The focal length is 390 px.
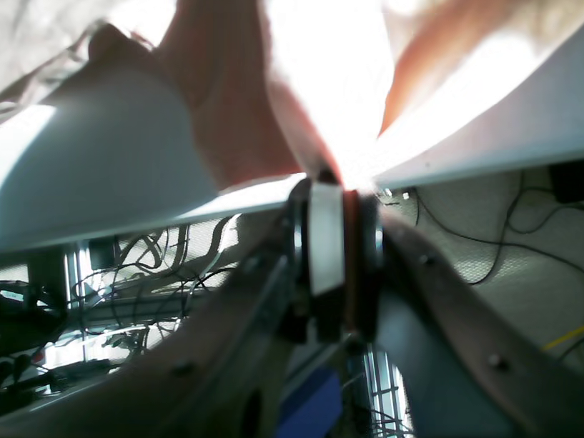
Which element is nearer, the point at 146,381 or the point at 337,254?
the point at 146,381

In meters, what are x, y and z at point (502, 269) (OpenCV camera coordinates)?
(0.461, 0.111, 0.801)

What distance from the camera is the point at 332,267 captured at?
0.095 m

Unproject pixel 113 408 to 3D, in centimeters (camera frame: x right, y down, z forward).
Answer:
(-2.3, 2.4, 5.3)

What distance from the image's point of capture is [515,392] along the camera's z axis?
0.158ft

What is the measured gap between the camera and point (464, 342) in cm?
5.8

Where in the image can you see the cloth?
(221, 111)

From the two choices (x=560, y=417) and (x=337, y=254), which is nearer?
(x=560, y=417)

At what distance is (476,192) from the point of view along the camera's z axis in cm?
82.6

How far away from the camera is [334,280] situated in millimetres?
95

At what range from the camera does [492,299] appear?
0.807 m

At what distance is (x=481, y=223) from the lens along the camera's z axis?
81.9cm

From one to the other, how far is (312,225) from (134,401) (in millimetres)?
54

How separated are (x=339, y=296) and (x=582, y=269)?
0.886m

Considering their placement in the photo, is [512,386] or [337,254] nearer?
[512,386]

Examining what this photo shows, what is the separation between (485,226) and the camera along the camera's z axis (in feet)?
2.678

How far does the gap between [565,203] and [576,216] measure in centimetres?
3.4

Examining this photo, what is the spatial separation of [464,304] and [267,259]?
0.139 ft
